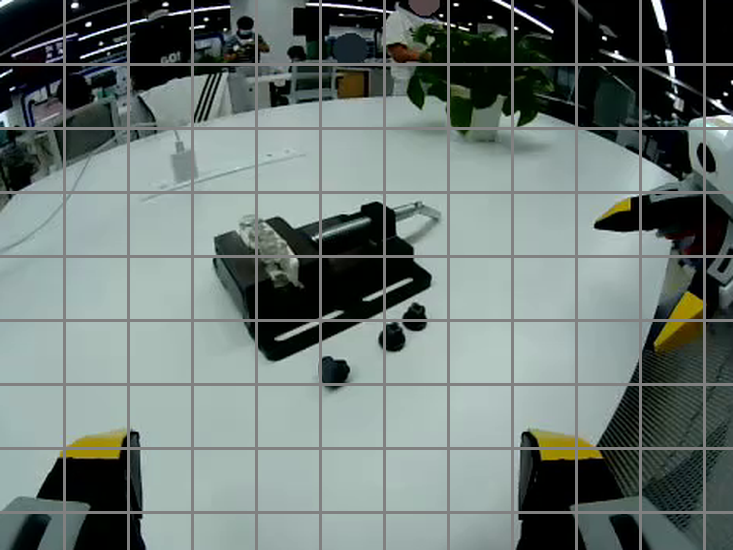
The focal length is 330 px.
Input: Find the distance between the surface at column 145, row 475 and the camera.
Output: approximately 13.0 cm
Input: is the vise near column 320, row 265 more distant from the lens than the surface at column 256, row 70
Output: no
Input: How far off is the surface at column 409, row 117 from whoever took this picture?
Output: approximately 88.6 cm
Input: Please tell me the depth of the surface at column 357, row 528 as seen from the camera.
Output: approximately 12.7 cm
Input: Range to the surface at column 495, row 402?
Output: approximately 18.9 cm
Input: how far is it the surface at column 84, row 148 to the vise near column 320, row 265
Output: approximately 205.3 cm
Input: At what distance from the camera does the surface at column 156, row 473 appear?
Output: approximately 13.3 cm
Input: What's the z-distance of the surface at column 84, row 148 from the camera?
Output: approximately 131.2 cm
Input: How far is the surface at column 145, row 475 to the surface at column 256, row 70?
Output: approximately 412.1 cm
